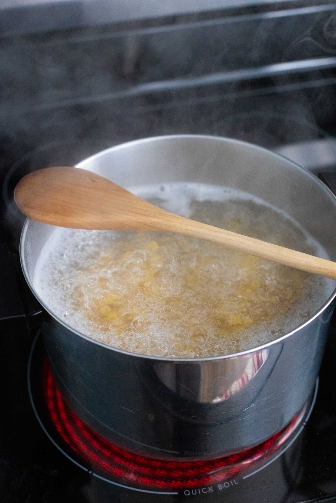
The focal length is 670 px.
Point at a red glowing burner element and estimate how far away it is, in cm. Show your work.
Position in the image: (152, 467)
Edges: (61, 436), (269, 457)
Apparent size = √((269 − 61)² + (457 − 436)²) = 209 px
True size ≈ 16.0 cm
Distance = focal length × true size ÷ apparent size = 670 × 16.0 ÷ 209 = 51.3 cm
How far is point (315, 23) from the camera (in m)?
0.610
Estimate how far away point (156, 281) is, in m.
0.567
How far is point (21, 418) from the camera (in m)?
0.537
